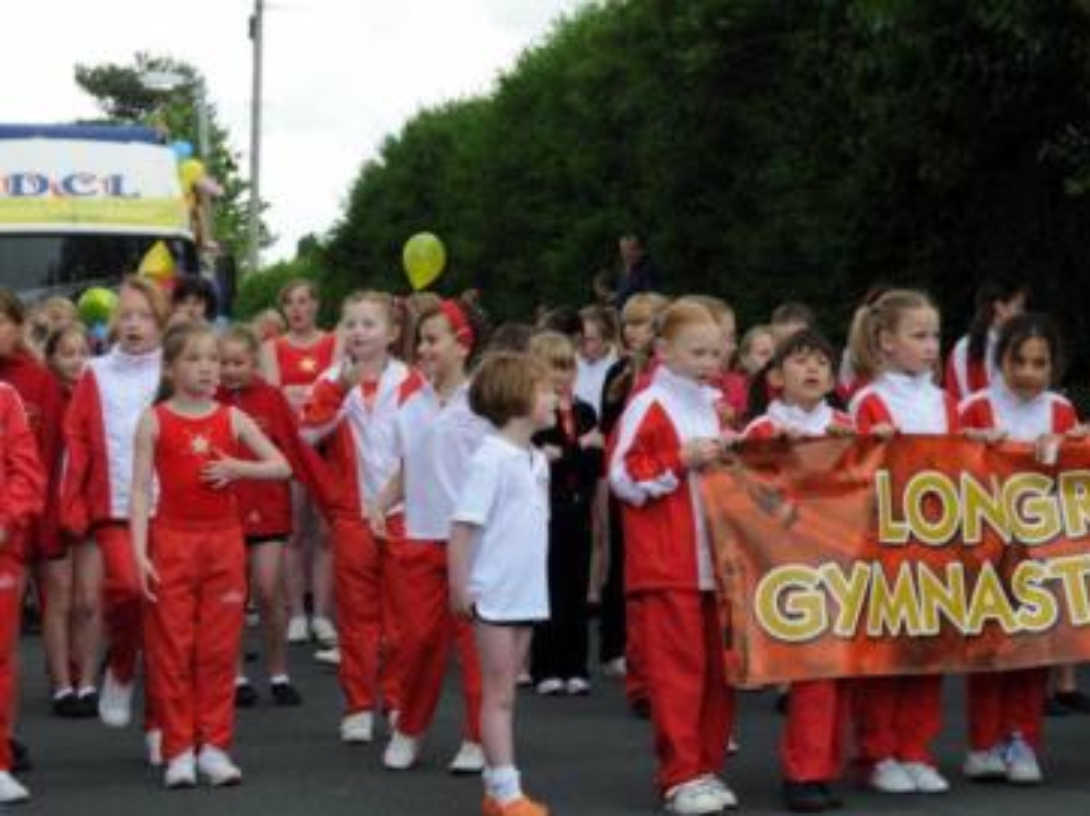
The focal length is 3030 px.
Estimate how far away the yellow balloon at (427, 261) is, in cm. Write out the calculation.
Opposite edges: (423, 231), (423, 290)
True size ≈ 38.9 cm
Size in the image = 290 − 231 = 59 px
Depth = focal length × true size ÷ size in the image = 3030 × 38.9 ÷ 59 = 1997.7 cm
